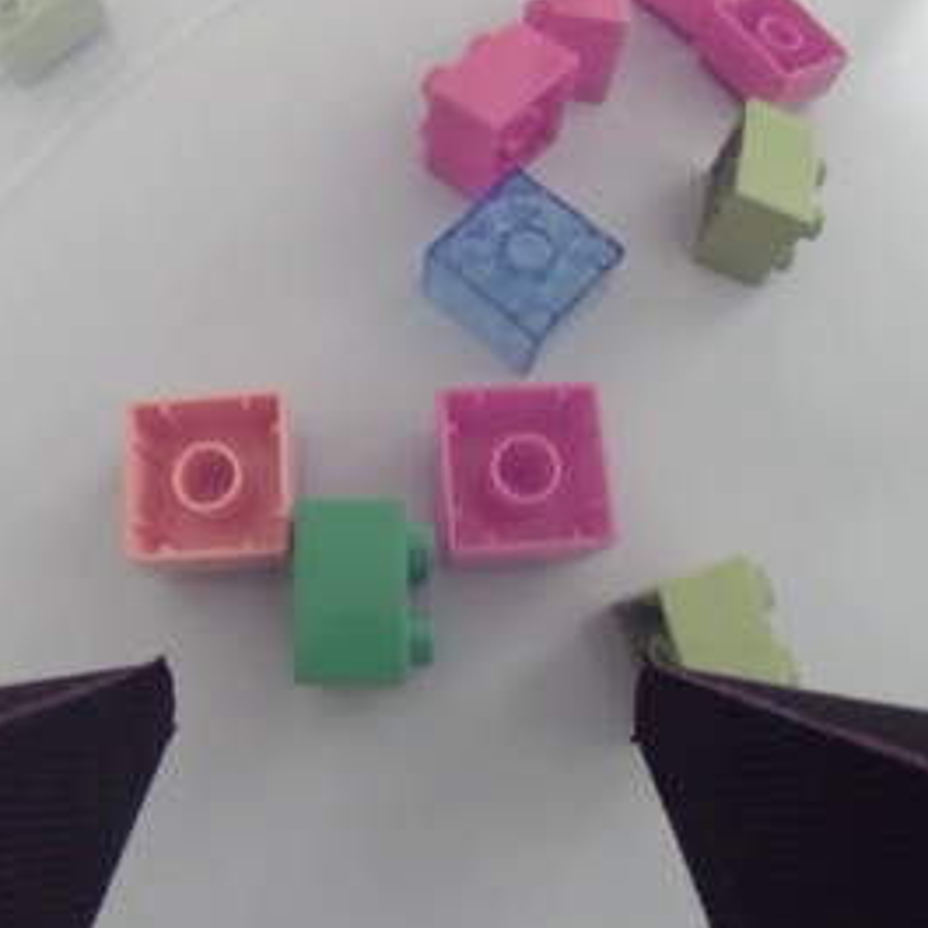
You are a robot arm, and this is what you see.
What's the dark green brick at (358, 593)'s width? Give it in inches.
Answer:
Roughly 0.8 in
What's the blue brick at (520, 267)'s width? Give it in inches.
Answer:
Roughly 1.2 in
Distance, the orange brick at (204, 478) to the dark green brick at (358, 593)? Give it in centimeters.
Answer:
Roughly 4.2 cm
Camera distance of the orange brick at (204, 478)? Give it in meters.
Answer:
Roughly 0.151 m
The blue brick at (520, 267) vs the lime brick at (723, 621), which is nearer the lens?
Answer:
The lime brick
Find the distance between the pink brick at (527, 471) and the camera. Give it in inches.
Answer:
Roughly 6.0 in
